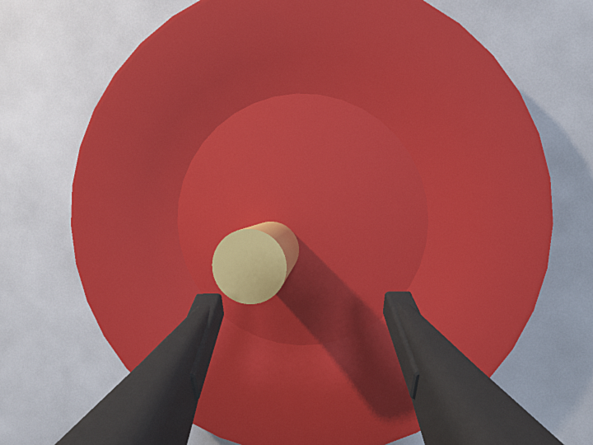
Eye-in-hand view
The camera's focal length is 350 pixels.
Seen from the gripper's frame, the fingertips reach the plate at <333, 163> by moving 1.8 cm right, 2.1 cm up and 10.1 cm forward.
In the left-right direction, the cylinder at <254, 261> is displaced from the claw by 2.1 cm left.
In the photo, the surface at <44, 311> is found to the left of the gripper.
